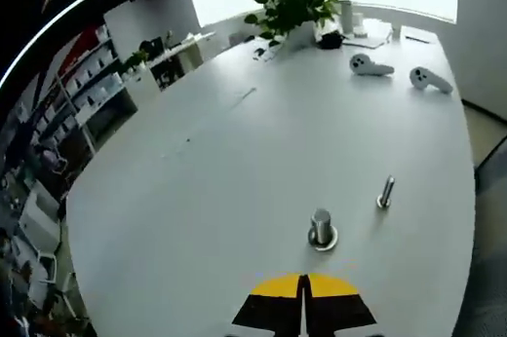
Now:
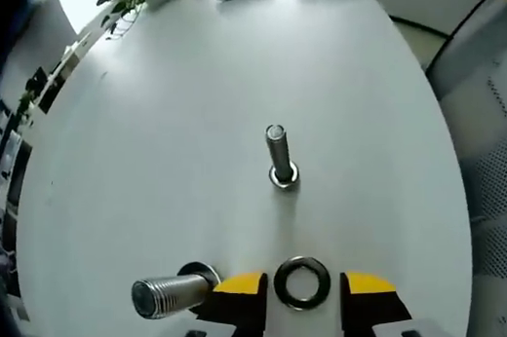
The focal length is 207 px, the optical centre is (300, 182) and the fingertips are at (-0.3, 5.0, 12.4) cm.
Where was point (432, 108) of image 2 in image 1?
[470, 205]
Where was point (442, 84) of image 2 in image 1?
[484, 181]
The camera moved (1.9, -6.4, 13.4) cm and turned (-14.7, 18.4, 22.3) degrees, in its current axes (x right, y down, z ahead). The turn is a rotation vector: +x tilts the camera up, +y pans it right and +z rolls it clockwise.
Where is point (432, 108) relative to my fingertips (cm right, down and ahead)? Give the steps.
Match in image 1: (470, 205)
Lens distortion: too large to triangulate
Depth ≈ 17.4 cm
Right of the camera ≈ 13.8 cm
Down from the camera ≈ -7.7 cm
Offset = (right, down, depth) − fingertips = (13.8, -7.7, 17.4) − (-0.3, 5.0, 12.4) = (14.1, -12.7, 5.0) cm
Between the fingers? no
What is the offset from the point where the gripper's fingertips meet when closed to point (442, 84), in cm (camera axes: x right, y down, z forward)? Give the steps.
Match in image 1: (484, 181)
Lens distortion: too large to triangulate
Depth ≈ 19.1 cm
Right of the camera ≈ 17.7 cm
Down from the camera ≈ -12.2 cm
Offset = (right, down, depth) − fingertips = (17.7, -12.2, 19.1) − (-0.3, 5.0, 12.4) = (18.0, -17.2, 6.7) cm
Between the fingers? no
